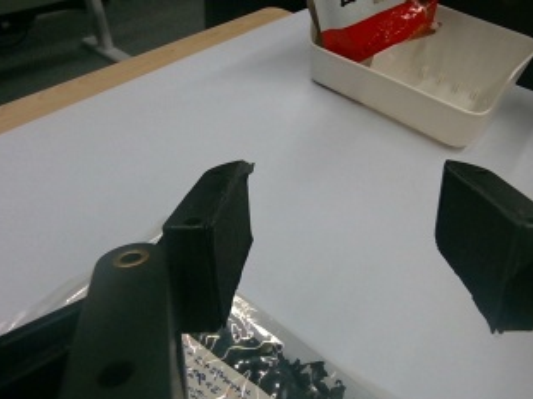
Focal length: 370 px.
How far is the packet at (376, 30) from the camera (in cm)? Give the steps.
Actual size ~ 13.0 cm
Edges: (317, 30), (429, 30)
Size in pixels = 429 - 317 = 112 px
Distance = focal length * actual size / size in pixels = 370 * 13.0 / 112 = 42.9 cm
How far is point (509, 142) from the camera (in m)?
0.435
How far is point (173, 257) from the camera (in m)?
0.077
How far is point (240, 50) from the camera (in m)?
0.505
